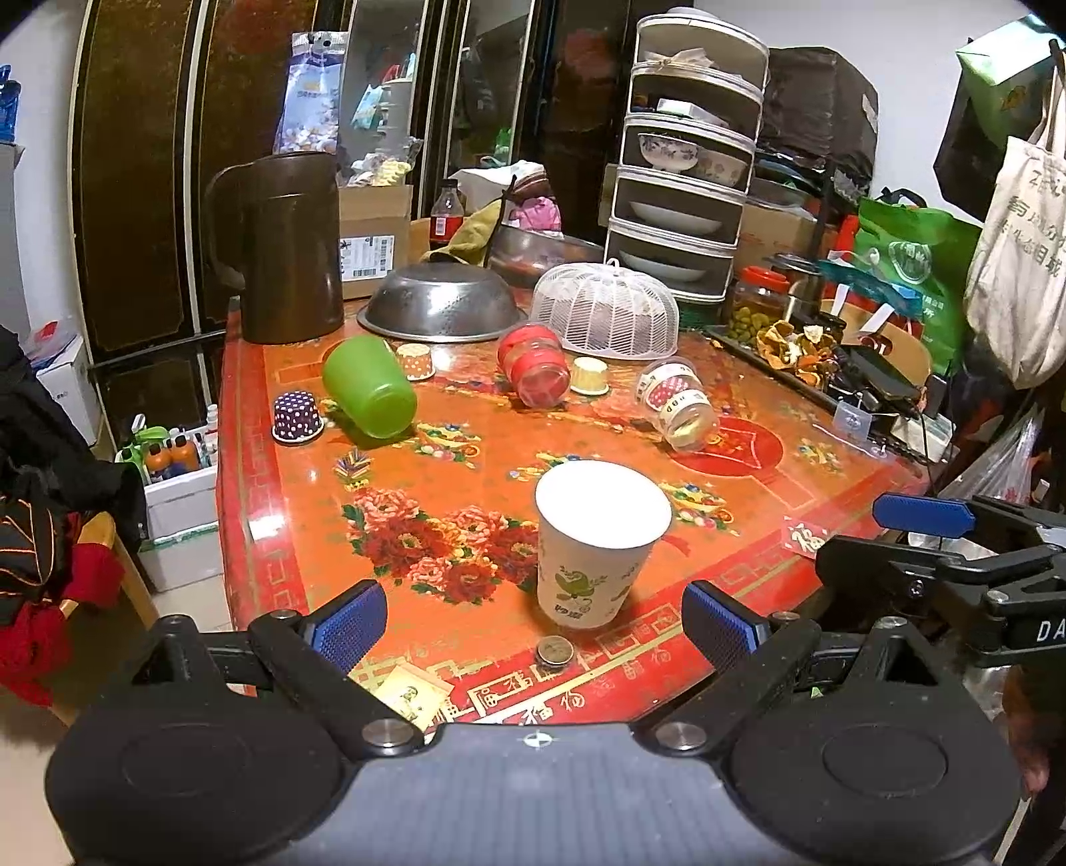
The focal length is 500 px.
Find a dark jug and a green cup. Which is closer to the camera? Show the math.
Dark jug: pixel (272, 212), depth ≈ 49.7 cm
Green cup: pixel (364, 377), depth ≈ 39.3 cm
Comparison: 39.3 < 49.7
Answer: green cup
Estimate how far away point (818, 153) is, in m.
0.862
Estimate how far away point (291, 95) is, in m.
0.775
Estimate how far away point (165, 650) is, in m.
0.074
